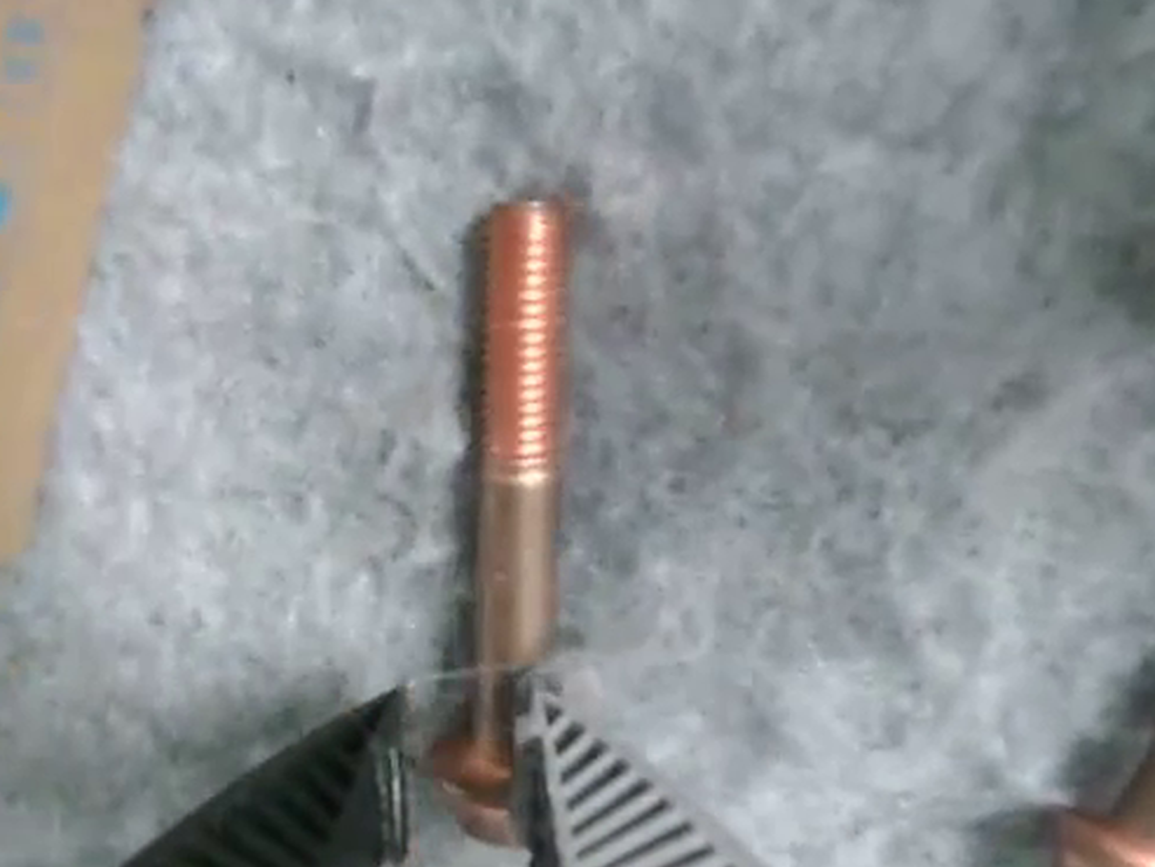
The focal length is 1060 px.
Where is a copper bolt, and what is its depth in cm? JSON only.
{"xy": [523, 235], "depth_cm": 10.9}
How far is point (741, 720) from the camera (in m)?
0.132
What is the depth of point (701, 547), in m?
0.125
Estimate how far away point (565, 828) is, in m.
0.100
